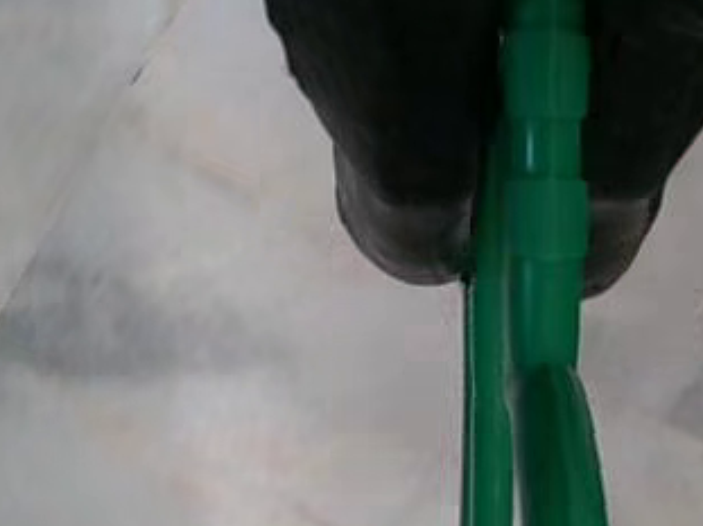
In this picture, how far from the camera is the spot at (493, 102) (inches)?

Approx. 2.7 inches

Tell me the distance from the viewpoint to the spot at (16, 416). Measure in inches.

Approx. 26.3 inches

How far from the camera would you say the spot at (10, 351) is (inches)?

Approx. 26.2 inches

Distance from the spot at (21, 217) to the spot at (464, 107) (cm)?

Approx. 62.6 centimetres

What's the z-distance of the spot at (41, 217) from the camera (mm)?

Approx. 650 millimetres

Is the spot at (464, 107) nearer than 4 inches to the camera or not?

Yes

